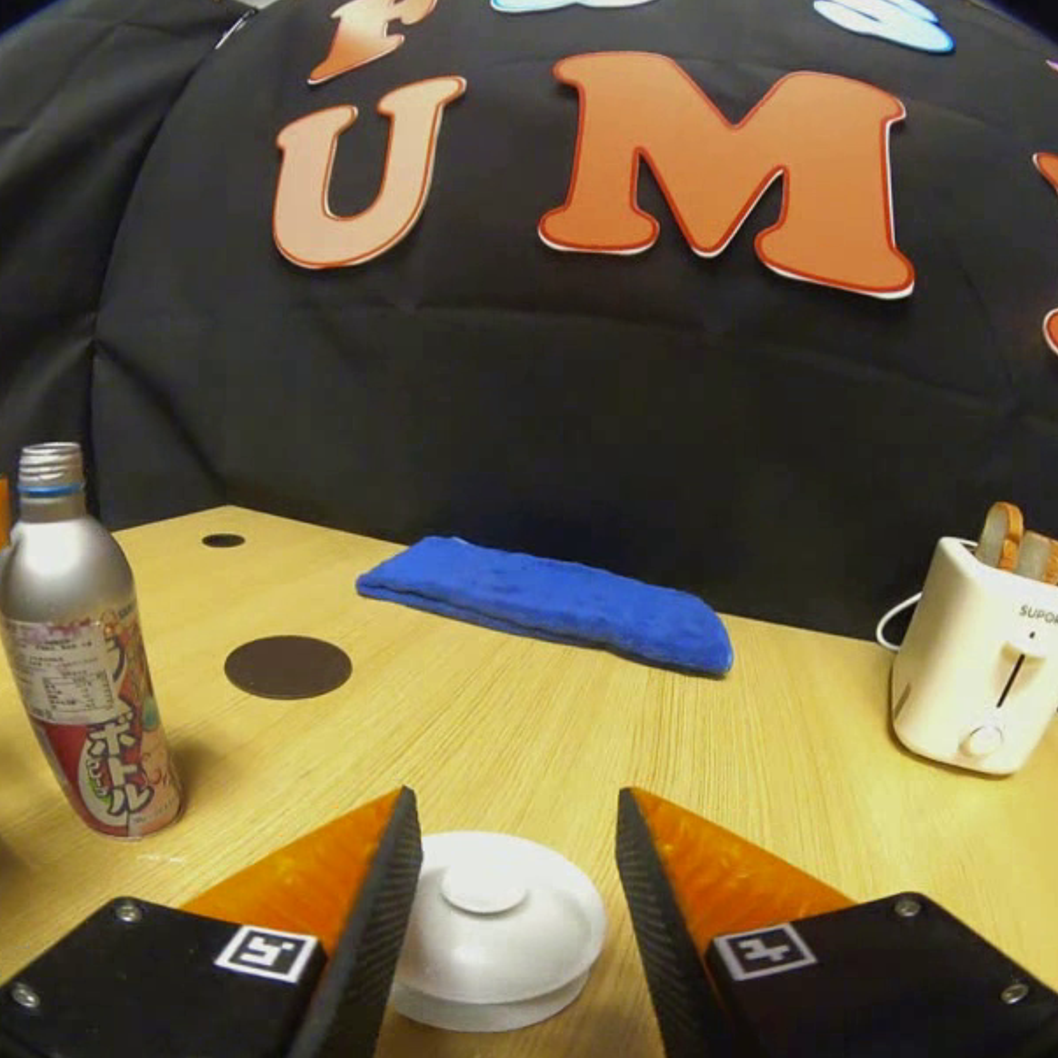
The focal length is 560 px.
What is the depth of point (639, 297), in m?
0.488
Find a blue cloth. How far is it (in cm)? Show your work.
Pixel: (534, 597)
Opposite edges: (384, 562), (727, 638)
Size in pixels = sqrt((727 - 384)^2 + (638 - 562)^2) = 351 px
Physical size ≈ 35.8 cm
Depth = focal length * physical size / size in pixels = 560 * 35.8 / 351 = 57.1 cm
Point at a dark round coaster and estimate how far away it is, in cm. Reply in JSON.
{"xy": [285, 667], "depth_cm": 39.7}
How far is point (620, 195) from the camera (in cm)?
44.6
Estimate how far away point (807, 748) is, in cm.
35.3
